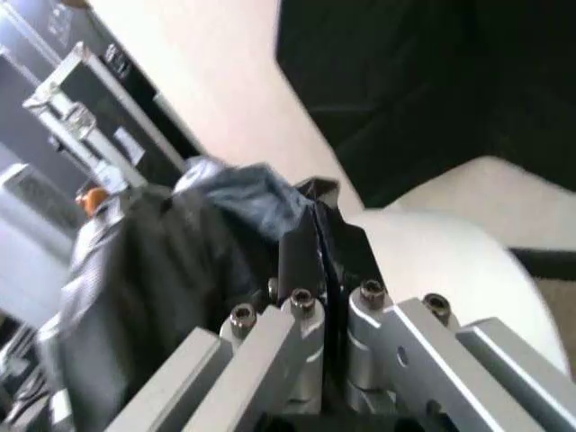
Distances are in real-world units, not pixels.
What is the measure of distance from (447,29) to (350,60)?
10.3 centimetres

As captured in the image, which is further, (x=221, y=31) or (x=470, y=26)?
(x=221, y=31)

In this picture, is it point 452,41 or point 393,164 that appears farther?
point 393,164

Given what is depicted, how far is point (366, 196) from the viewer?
0.461 m

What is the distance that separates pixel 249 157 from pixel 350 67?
38.6 centimetres

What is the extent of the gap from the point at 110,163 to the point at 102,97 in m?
0.176

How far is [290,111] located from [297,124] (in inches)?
0.94

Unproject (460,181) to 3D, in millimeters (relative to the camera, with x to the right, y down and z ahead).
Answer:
(266, -42, 434)

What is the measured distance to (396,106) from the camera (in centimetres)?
37.0

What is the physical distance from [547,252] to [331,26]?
0.410 metres

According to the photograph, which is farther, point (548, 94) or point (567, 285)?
point (567, 285)

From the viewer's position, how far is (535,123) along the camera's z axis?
28.0 cm

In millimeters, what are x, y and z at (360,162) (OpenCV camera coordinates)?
(113, -62, 429)

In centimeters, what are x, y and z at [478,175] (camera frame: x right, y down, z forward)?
(27.7, -4.6, 40.9)

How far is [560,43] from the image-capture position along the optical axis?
22.1 cm

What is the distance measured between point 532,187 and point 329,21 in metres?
0.312

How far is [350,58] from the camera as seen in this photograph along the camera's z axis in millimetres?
344

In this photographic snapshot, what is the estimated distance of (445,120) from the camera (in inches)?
14.26

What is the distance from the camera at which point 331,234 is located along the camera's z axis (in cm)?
11.6

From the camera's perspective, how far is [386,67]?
0.343m

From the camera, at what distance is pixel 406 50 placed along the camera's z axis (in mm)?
327
